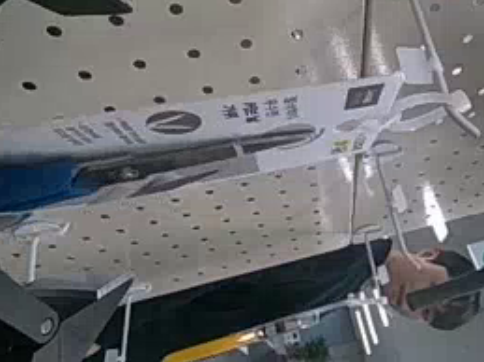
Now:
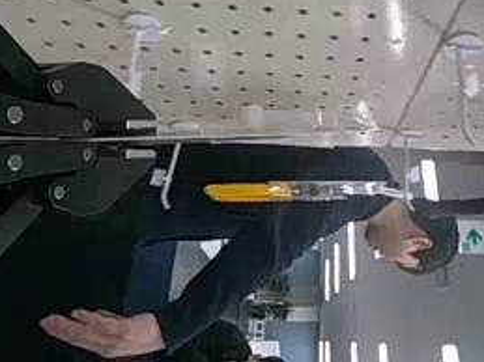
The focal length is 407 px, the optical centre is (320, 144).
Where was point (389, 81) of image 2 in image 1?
[323, 197]
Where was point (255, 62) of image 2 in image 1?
[175, 222]
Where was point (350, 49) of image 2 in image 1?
[267, 186]
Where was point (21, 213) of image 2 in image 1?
on the gripper
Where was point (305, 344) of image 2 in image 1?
out of view
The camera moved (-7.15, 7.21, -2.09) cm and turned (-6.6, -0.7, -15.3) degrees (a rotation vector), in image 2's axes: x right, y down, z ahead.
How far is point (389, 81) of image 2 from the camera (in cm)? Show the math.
Same point in image 1: (323, 197)
Lens distortion: small
With the camera's turn undone = (323, 197) rotated by (6.6, 0.7, 15.3) degrees = (320, 150)
Shift in x = 320 − 389 = -69 px
Pixels from centre = 320 − 320 = 0 px
Depth = (focal length × move right − pixels from centre × move ahead) ÷ shift = (407 × (-7.15) − 0 × (-2.09)) ÷ (-69) = (-2910.05 − 0) ÷ (-69) = -2910.05 ÷ (-69) = 42.2 cm
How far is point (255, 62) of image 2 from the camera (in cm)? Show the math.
Same point in image 1: (175, 222)
Lens distortion: small
With the camera's turn undone = (175, 222) rotated by (6.6, 0.7, 15.3) degrees = (173, 135)
Shift in x = 173 − 255 = -82 px
Pixels from centre = 173 − 320 = -147 px
Depth = (focal length × move right − pixels from centre × move ahead) ÷ shift = (407 × (-7.15) − (-147) × (-2.09)) ÷ (-82) = (-2910.05 − 307.23) ÷ (-82) = -3217.28 ÷ (-82) = 39.2 cm
